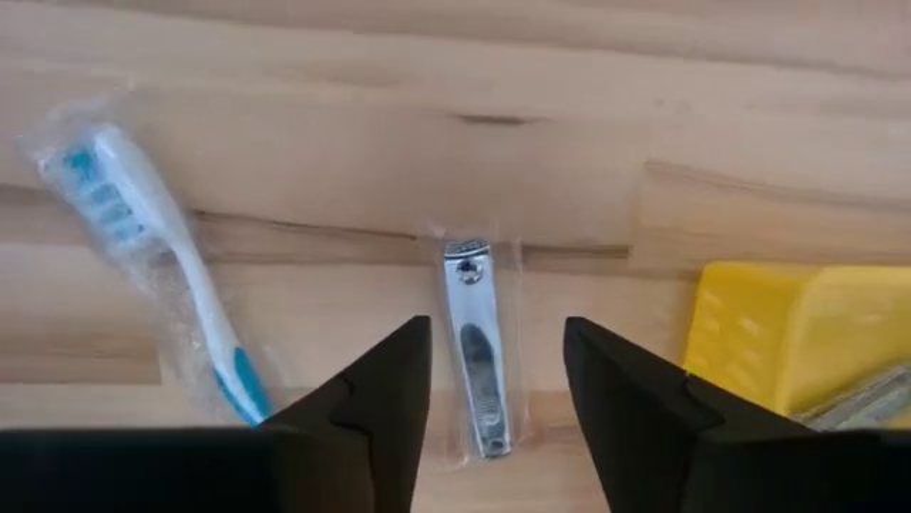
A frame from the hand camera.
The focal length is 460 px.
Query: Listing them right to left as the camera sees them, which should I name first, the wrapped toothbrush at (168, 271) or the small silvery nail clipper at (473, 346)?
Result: The small silvery nail clipper
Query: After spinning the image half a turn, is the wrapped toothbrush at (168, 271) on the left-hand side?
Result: No
